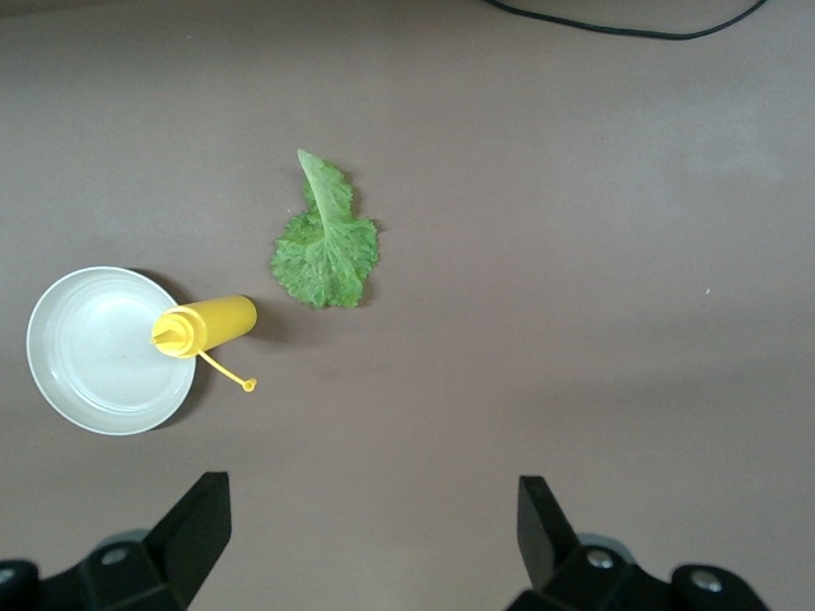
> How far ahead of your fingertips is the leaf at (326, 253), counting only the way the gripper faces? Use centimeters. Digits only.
39.4
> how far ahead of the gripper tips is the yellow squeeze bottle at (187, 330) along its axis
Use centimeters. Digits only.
26.4
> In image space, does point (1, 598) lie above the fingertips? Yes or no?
no
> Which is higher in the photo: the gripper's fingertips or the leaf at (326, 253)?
the leaf at (326, 253)
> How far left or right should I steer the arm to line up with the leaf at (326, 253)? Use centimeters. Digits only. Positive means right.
-7.8
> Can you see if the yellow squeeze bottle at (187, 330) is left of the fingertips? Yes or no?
yes
